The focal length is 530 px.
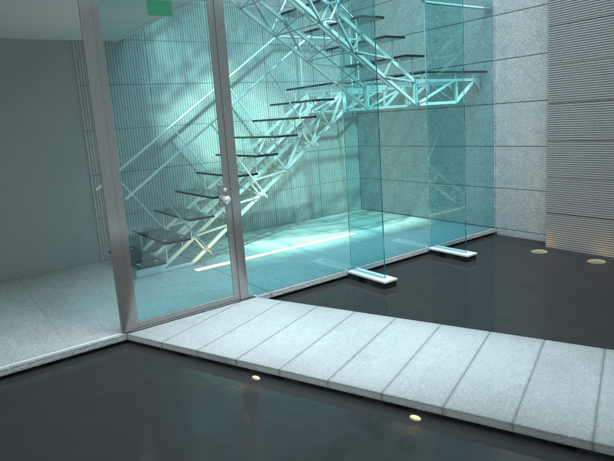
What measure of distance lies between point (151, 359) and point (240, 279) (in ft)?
2.86

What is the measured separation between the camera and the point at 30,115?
454 centimetres

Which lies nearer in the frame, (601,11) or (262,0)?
(262,0)

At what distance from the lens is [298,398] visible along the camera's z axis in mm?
2429

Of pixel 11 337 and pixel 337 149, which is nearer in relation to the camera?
pixel 11 337

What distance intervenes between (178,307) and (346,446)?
1.67 m

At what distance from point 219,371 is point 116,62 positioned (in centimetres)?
180

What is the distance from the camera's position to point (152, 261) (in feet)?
10.7

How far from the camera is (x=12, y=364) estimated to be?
2.85 meters

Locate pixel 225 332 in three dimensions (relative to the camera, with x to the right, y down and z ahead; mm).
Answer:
(-473, 702, 3091)

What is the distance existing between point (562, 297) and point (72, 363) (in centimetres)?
303

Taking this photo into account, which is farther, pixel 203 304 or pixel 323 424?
pixel 203 304

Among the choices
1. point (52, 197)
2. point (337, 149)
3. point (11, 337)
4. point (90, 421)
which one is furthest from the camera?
point (52, 197)

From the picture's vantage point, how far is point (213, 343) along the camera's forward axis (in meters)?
2.96

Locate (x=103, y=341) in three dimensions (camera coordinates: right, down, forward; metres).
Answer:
(-1.19, 0.75, 3.09)

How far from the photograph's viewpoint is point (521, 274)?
3.99 metres

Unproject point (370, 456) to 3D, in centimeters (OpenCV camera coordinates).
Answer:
(24, 91, 198)

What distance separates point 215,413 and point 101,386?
0.70m

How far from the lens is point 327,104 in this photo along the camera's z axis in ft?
12.8

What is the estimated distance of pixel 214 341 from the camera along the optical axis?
117 inches

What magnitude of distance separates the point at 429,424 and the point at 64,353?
6.65 feet

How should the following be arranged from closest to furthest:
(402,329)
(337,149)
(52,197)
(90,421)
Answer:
(90,421) → (402,329) → (337,149) → (52,197)

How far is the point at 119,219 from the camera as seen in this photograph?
310 centimetres
